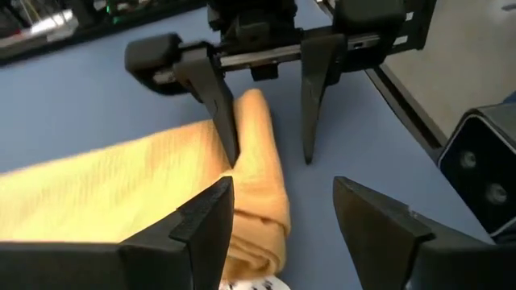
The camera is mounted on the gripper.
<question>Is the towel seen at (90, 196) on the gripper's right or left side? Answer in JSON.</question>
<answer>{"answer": "left"}</answer>
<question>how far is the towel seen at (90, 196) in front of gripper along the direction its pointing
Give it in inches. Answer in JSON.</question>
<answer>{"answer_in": 3.0}</answer>
